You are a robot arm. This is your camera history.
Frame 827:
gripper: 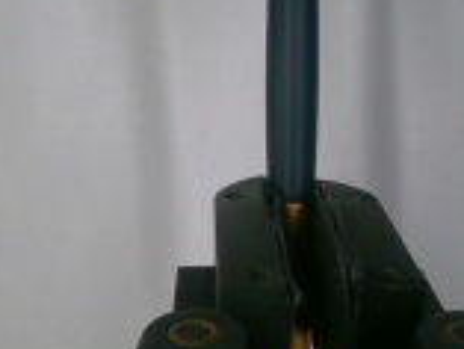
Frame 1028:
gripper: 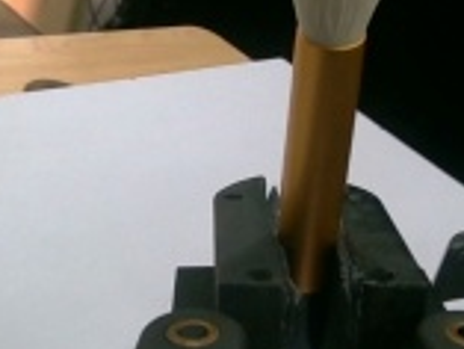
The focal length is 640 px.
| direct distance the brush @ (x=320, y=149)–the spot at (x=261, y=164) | 0.361 meters |
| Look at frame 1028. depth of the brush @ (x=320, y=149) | 0.088 meters |
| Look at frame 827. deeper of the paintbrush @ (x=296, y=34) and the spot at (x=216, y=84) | the spot at (x=216, y=84) |
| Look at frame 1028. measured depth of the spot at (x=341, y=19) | 0.080 meters |
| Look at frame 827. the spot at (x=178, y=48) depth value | 0.172 meters |
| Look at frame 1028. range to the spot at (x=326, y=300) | 0.093 meters |
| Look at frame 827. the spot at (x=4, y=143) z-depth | 0.179 meters |
